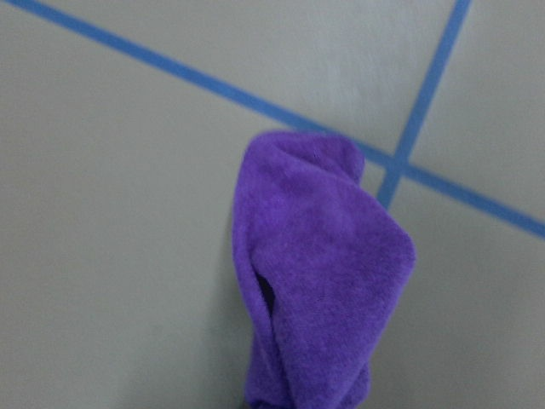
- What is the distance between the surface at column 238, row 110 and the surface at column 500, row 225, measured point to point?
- It comes to 20.1 cm.
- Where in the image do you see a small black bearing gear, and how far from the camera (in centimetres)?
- I don't see any small black bearing gear in this image.
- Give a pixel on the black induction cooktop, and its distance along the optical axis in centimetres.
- No black induction cooktop in view, so I can't say.
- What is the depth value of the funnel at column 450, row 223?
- I don't see the funnel anywhere in the frame.
